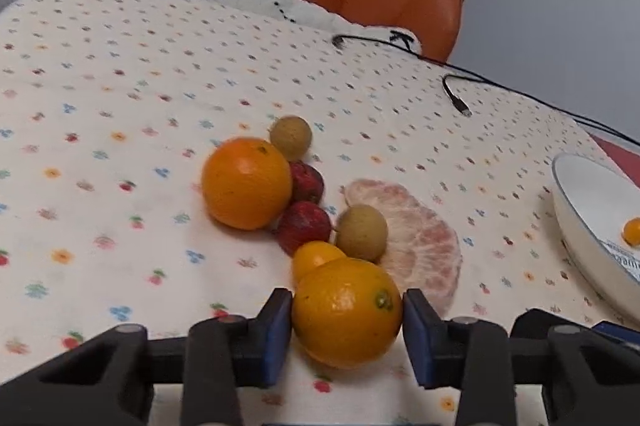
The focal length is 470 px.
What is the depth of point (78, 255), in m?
0.157
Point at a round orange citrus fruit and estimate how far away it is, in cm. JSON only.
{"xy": [244, 179], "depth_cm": 19.1}
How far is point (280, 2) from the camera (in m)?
0.792
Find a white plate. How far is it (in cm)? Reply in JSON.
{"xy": [596, 202], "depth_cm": 37.6}
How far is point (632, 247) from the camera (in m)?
0.358
